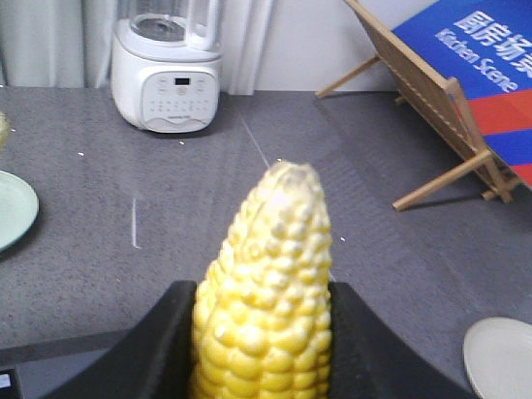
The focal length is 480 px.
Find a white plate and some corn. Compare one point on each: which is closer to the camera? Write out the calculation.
White plate: pixel (3, 210), depth: about 69.9 cm
Corn: pixel (261, 333), depth: about 9.5 cm
Compare the depths: 9.5 < 69.9
Answer: corn
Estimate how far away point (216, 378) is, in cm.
9.7
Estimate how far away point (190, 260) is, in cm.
71.0
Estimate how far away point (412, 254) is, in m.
0.826
